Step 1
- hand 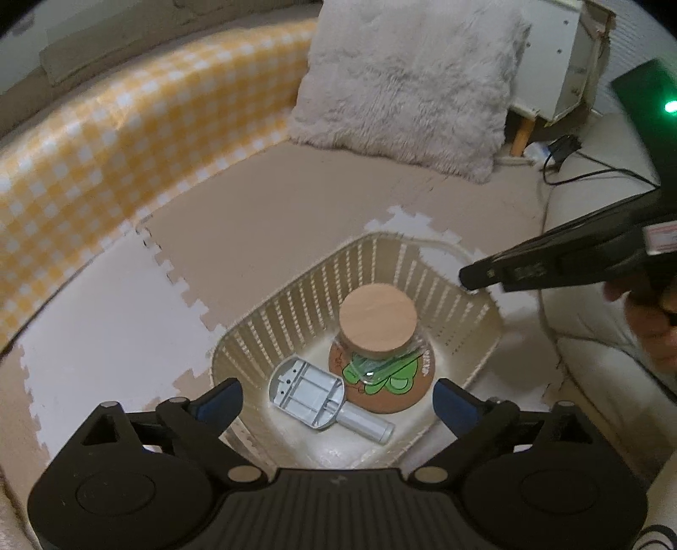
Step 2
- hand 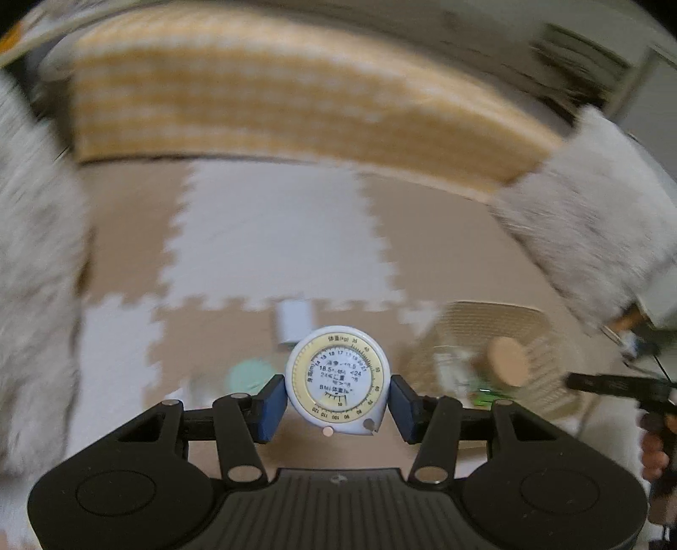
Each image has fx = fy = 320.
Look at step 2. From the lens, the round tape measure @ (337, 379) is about 145 millimeters away.
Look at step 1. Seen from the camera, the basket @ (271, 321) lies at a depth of 233 millimeters.
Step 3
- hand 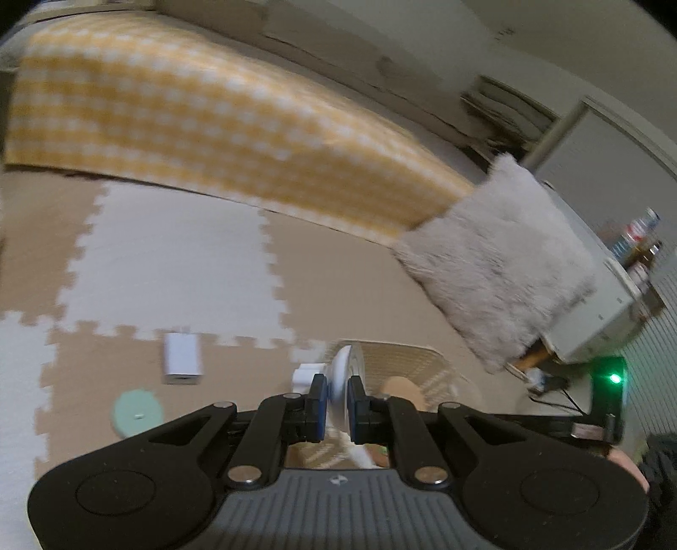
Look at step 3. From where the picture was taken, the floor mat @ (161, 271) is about 352 millimeters away.
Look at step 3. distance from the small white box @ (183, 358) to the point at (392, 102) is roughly 1709 millimeters
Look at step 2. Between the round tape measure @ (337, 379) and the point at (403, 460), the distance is 195 millimeters.
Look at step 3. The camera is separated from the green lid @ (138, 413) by 227 millimeters.
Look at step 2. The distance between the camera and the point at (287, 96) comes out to 379 millimeters.
